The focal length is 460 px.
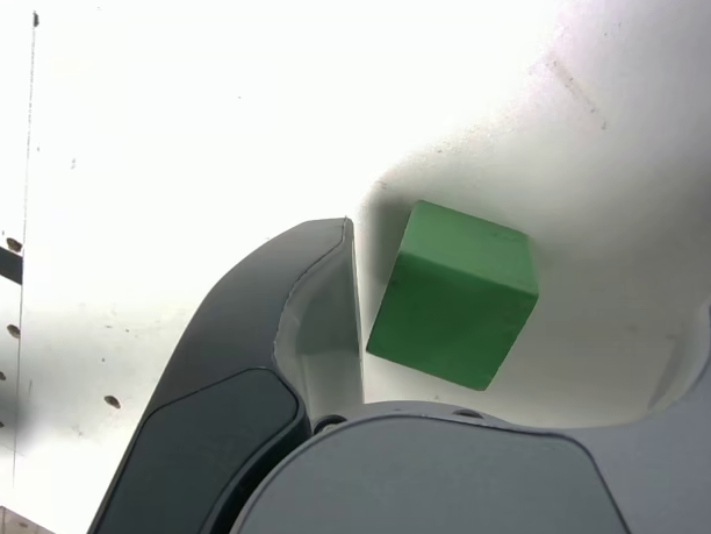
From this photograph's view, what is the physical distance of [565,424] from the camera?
0.632ft

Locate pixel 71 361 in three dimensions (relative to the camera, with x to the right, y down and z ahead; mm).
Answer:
(-162, 54, 254)

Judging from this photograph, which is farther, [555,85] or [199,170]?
[199,170]

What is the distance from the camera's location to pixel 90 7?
15.1cm

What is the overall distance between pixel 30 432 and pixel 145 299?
0.183 meters

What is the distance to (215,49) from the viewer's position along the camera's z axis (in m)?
0.148

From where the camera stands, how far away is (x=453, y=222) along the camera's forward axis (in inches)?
5.84

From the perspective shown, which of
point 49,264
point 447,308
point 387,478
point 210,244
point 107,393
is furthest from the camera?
point 107,393

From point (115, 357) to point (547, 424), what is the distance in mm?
219

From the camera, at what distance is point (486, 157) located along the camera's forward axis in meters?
0.146

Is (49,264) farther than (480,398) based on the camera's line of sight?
Yes

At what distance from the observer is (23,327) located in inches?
9.81

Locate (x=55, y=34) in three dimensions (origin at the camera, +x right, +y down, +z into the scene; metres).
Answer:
(-0.107, -0.083, 0.158)

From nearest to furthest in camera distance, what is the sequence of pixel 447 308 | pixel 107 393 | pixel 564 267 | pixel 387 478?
pixel 387 478
pixel 447 308
pixel 564 267
pixel 107 393

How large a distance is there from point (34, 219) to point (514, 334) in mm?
213

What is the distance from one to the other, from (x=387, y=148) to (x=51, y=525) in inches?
17.19

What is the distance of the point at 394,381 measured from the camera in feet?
0.668

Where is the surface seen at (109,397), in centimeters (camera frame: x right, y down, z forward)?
(-14.5, 7.7, 26.4)

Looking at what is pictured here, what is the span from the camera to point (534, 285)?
0.127m

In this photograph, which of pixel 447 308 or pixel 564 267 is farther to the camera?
pixel 564 267

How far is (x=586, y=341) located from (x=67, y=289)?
239 mm

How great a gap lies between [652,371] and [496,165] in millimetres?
100

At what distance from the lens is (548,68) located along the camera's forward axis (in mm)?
129
